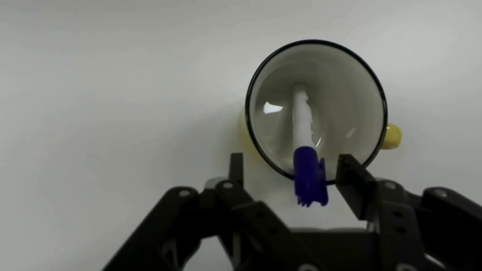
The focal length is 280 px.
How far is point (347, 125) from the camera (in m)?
0.22
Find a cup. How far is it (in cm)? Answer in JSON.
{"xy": [315, 63], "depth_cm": 20.6}
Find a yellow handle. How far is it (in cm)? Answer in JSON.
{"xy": [392, 140], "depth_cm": 20.4}
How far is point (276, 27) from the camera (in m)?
0.27
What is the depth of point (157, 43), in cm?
25.7
